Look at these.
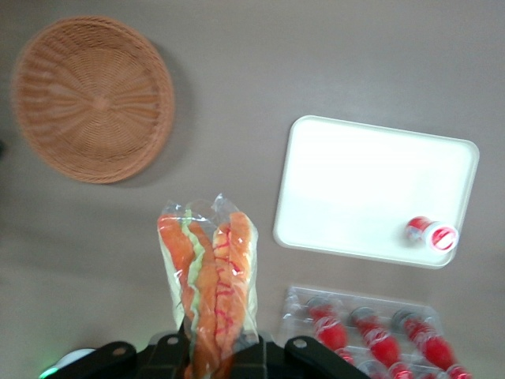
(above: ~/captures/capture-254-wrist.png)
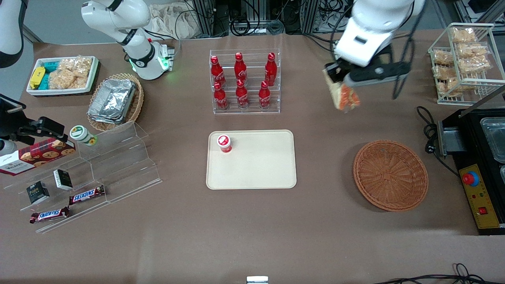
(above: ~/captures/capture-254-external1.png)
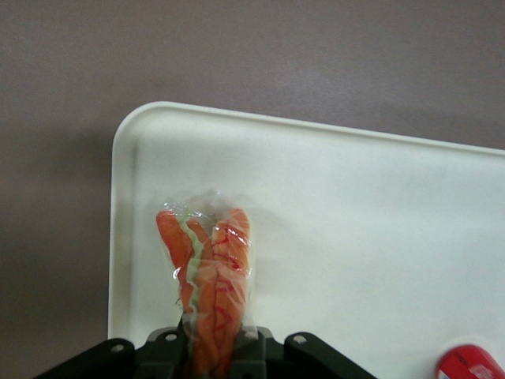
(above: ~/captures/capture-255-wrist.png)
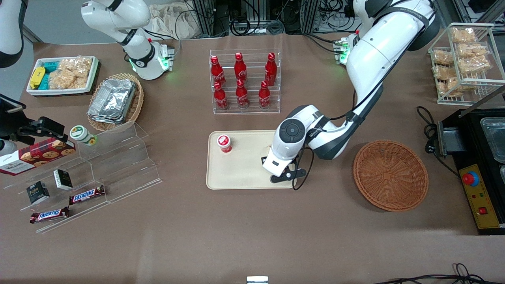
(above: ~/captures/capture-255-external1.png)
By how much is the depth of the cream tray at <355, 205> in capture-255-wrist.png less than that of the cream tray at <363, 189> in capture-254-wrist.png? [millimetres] 394 mm.
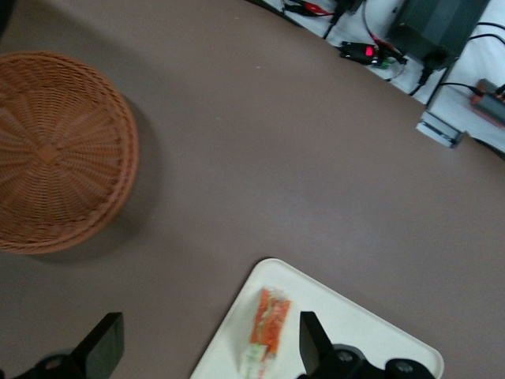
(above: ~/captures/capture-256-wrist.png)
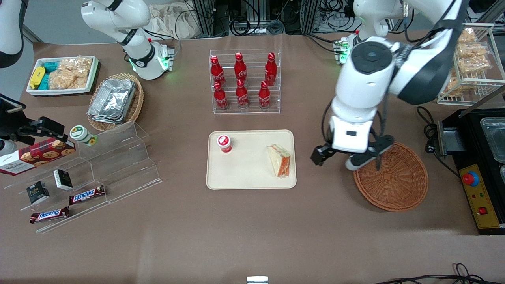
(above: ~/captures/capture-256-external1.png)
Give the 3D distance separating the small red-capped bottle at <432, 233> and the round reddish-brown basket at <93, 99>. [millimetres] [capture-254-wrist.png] 690 mm.
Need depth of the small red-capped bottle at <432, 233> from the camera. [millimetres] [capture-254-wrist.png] 566 mm.
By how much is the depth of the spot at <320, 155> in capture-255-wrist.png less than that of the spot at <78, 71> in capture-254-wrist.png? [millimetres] 357 mm.
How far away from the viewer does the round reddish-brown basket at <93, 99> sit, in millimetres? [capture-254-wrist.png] 586 mm.
